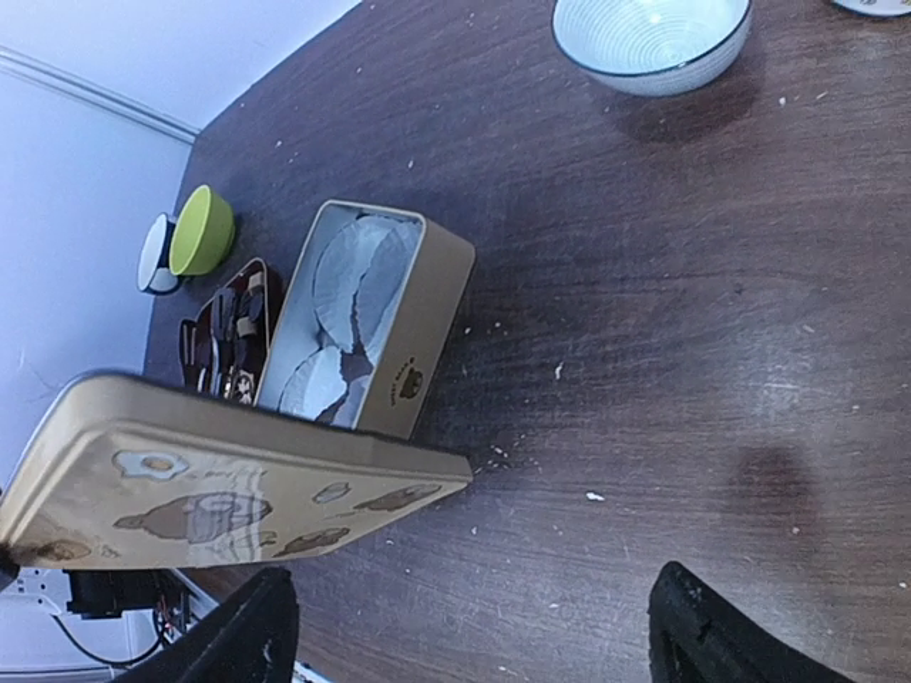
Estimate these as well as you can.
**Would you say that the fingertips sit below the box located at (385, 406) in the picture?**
yes

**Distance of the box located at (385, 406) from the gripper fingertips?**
19.2 cm

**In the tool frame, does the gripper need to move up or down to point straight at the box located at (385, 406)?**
down

